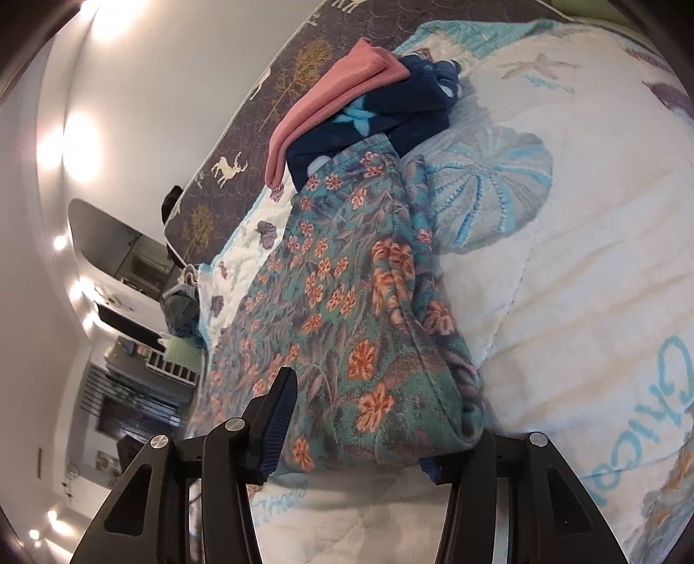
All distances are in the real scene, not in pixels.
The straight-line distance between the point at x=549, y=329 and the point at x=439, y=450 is 0.05 m.
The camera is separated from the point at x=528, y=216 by 0.10 m.
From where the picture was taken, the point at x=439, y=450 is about 0.06 m away.
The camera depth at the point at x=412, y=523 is 0.07 m.
